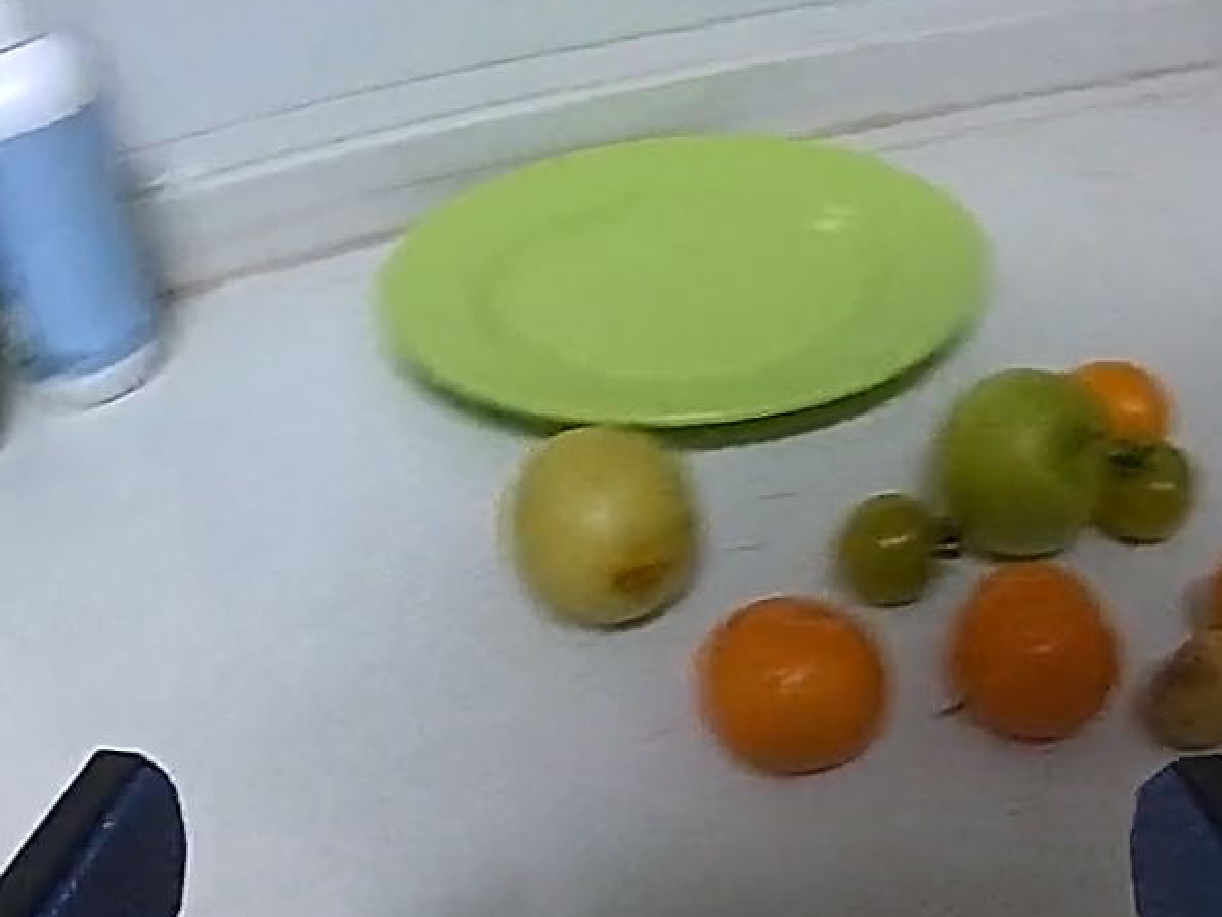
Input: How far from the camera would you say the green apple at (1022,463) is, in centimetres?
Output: Around 30.9 cm.
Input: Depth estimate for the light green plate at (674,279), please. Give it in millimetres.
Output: Around 467 mm.
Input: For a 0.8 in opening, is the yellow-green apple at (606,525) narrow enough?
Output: No.
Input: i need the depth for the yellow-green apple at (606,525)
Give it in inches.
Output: Around 11.8 in.
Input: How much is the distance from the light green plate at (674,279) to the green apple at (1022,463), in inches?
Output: Around 7.5 in.
